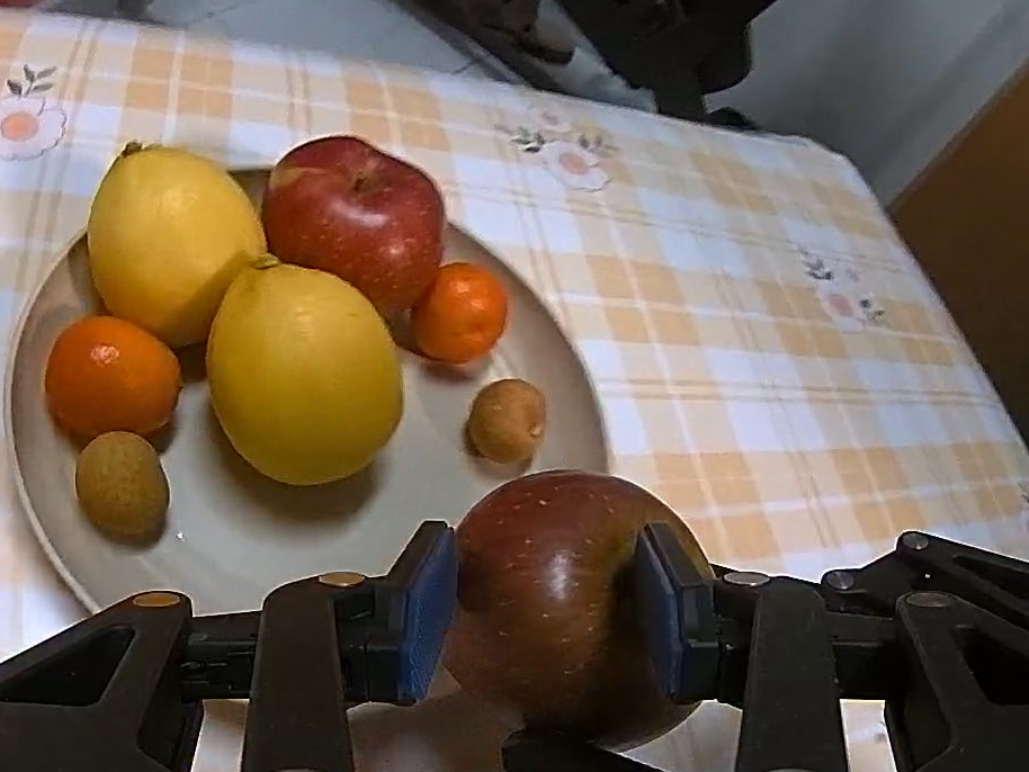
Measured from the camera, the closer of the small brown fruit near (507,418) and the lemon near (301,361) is the lemon.
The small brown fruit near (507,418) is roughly 25 mm across.
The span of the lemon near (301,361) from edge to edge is 57 mm.
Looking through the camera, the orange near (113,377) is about 213 mm away.
